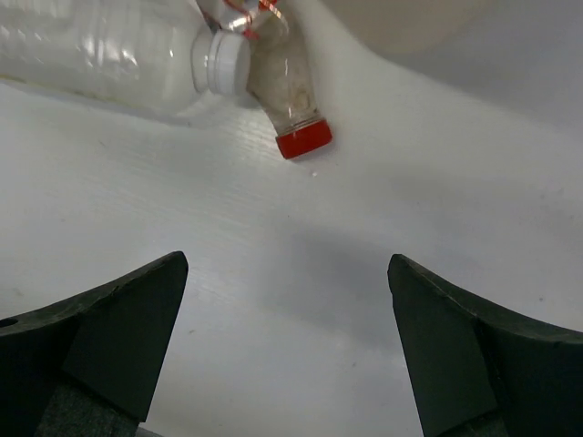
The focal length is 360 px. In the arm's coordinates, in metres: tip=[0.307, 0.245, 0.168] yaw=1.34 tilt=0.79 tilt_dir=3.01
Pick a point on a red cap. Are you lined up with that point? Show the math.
Red cap: pixel (308, 138)
Going straight down, the gripper lands at: (311, 224)
Gap right in the image ~ 0.000 m
Gap up in the image ~ 0.064 m
Image right, in the arm's axes = (cos(yaw), sin(yaw)) = (cos(1.34), sin(1.34)) = (0.229, 0.973)
Image up, in the arm's axes = (-sin(yaw), cos(yaw)) = (-0.973, 0.229)
Move = gap right * image right + gap up * image up = 0.000 * (0.229, 0.973) + 0.064 * (-0.973, 0.229) = (-0.062, 0.015) m
Target = tip + move = (0.307, 0.245) + (-0.062, 0.015) = (0.245, 0.260) m
Distance to move = sqrt((-0.062)**2 + 0.015**2) = 0.064 m
Lined up (within 0.02 m)? 0.064 >= 0.02, so no
